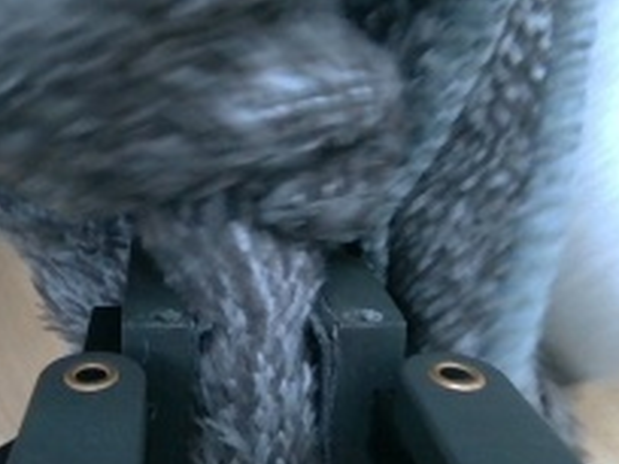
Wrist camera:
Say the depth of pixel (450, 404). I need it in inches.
The depth is 2.8 inches.
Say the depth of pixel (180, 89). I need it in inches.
The depth is 2.7 inches.
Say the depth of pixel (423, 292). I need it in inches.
The depth is 3.8 inches.
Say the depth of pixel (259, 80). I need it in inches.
The depth is 2.8 inches.
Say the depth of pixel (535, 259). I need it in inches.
The depth is 3.8 inches.
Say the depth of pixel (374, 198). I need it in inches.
The depth is 3.5 inches.
